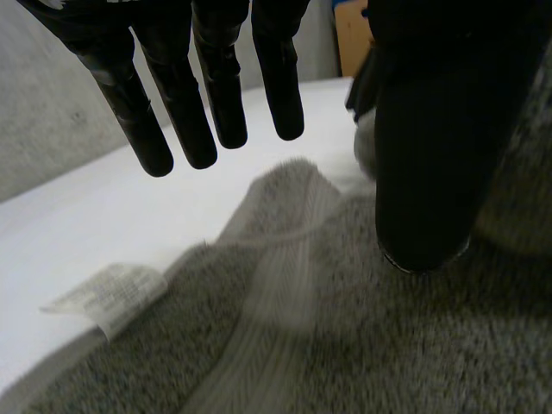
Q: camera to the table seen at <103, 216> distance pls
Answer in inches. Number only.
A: 14.4
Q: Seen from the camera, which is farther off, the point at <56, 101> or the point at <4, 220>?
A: point at <56, 101>
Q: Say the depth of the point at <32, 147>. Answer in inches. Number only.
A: 20.2
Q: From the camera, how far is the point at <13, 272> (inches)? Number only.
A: 11.7
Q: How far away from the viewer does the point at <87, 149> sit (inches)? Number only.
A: 22.8
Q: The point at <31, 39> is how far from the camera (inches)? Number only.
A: 19.6
